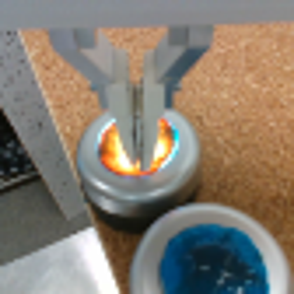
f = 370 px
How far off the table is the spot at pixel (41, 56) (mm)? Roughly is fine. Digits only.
0
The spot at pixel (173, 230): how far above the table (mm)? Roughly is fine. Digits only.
38
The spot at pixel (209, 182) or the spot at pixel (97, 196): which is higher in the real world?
spot at pixel (97, 196)
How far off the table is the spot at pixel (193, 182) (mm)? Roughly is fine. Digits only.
26
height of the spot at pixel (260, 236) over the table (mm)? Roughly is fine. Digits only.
39
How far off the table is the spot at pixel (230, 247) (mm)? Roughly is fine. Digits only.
46
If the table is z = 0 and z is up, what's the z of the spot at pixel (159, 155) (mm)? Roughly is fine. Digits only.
41
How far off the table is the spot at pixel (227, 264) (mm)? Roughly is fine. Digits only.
48
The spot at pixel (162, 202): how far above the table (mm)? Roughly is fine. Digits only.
29
